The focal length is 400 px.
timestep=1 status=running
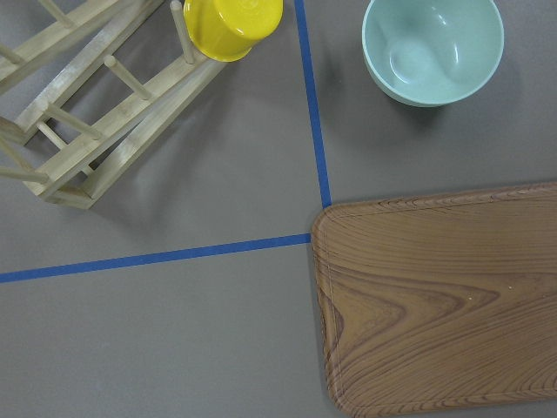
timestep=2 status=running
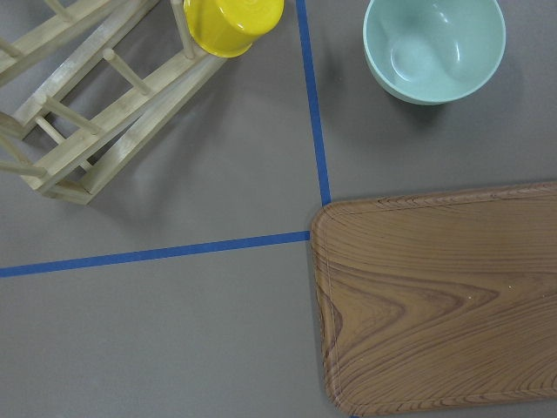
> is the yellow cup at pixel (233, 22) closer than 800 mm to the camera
Yes
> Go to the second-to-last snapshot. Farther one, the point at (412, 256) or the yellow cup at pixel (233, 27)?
point at (412, 256)
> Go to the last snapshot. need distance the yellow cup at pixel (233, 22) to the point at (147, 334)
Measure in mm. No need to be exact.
316
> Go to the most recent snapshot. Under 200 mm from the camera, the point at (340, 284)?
No
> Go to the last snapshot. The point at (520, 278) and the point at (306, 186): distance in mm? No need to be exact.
237
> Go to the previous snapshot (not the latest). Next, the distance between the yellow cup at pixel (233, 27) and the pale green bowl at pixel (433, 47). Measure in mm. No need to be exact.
227
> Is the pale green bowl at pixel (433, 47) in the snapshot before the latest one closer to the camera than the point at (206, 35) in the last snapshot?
No
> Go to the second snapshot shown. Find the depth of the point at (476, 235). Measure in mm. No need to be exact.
414
